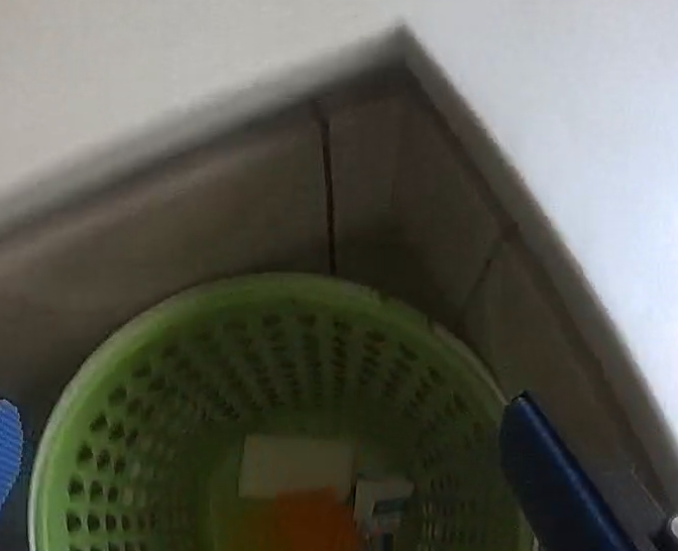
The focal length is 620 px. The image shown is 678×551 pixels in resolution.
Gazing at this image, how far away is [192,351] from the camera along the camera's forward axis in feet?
1.22

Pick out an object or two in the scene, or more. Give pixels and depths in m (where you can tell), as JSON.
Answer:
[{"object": "green perforated basket", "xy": [100, 372], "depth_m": 0.322}, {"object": "orange foam net", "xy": [311, 529]}]

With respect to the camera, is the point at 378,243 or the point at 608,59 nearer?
the point at 608,59

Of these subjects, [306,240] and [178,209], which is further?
[306,240]

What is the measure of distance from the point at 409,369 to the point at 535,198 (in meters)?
0.21

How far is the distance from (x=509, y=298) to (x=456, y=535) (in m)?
0.22

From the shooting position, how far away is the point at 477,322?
1.020 feet

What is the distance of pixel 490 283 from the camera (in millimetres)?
273

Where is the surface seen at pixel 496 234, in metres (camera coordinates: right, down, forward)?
(0.064, -0.016, 0.245)

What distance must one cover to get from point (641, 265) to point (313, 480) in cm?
42.4

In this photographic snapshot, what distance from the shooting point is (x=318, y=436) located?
545 millimetres

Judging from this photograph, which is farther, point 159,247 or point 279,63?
point 159,247

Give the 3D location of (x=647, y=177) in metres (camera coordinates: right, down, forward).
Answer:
(0.103, -0.030, 0.185)

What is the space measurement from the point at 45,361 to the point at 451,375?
23.1cm

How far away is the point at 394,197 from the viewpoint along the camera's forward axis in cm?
33.6

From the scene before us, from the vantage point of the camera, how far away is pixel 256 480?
0.54m

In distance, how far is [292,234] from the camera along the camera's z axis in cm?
34.1

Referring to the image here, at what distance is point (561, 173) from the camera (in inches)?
7.32
